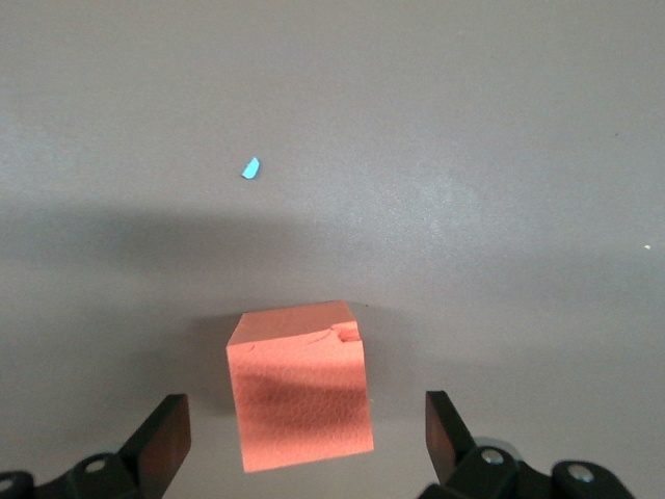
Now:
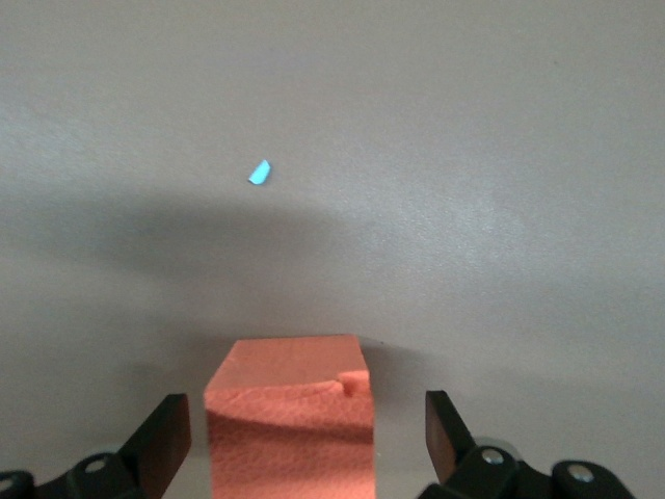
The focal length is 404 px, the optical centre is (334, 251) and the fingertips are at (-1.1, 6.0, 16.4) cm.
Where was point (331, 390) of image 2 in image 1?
[328, 337]
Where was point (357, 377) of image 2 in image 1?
[349, 327]
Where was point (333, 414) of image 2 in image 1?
[331, 357]
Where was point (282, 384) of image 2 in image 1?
[289, 335]
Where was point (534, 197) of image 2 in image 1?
[483, 170]
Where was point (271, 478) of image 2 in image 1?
[288, 425]
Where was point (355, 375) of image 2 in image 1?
[347, 325]
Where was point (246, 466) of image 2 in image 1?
[266, 412]
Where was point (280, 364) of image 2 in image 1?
[283, 324]
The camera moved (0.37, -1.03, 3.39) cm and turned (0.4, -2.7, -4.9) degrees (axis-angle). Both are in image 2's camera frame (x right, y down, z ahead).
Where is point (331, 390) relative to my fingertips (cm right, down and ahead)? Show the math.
Match in image 1: (328, 337)
Lens distortion: small
Corrected for the turn = (328, 337) rotated by (-0.4, 2.7, 4.9) degrees = (340, 340)
Disparity in y = 340 - 390 = -50 px
Pixels from centre = 340 - 251 = 89 px
Depth = (focal length * move down - pixels from centre * move ahead) / disparity = (404 * (-1.03) - 89 * 3.39) / (-50) = (-416.12 - 301.71) / (-50) = -717.83 / (-50) = 14.4 cm
Right of the camera = (x - centre x) * depth / focal length = (331 - 334) * 14.4 / 404 = -0.1 cm
Down from the camera = (y - centre y) * depth / focal length = (390 - 251) * 14.4 / 404 = 5.0 cm
Offset = (right, down, depth) - fingertips = (-0.1, 5.0, 14.4) - (-1.1, 6.0, 16.4) = (1.0, -1.0, -2.0) cm
Between the fingers? maybe
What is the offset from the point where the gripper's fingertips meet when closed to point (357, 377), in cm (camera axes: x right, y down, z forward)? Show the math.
Match in image 1: (349, 327)
Lens distortion: small
Corrected for the turn = (349, 327) rotated by (-0.4, 2.7, 4.9) degrees = (361, 332)
Disparity in y = 332 - 377 = -45 px
Pixels from centre = 332 - 251 = 81 px
Depth = (focal length * move down - pixels from centre * move ahead) / disparity = (404 * (-1.03) - 81 * 3.39) / (-45) = (-416.12 - 274.59) / (-45) = -690.71 / (-45) = 15.3 cm
Right of the camera = (x - centre x) * depth / focal length = (357 - 334) * 15.3 / 404 = 0.9 cm
Down from the camera = (y - centre y) * depth / focal length = (377 - 251) * 15.3 / 404 = 4.8 cm
Offset = (right, down, depth) - fingertips = (0.9, 4.8, 15.3) - (-1.1, 6.0, 16.4) = (2.0, -1.2, -1.1) cm
Between the fingers? maybe
